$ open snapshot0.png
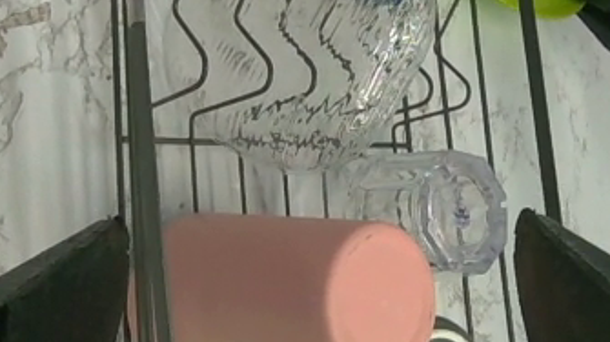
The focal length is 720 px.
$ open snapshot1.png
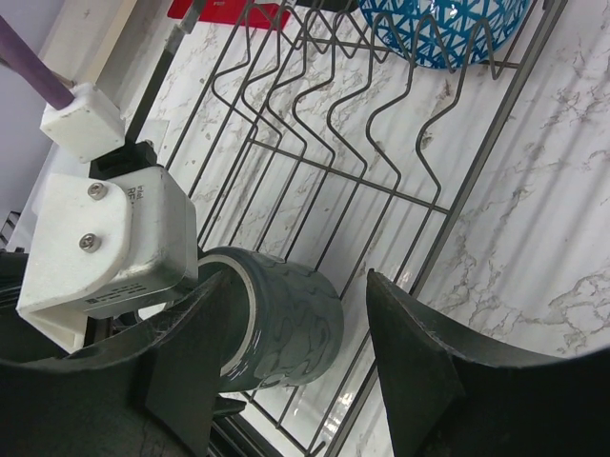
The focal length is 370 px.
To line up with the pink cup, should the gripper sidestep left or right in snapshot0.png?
Left.
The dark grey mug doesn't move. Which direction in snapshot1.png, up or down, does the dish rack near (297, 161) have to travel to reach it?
Down.
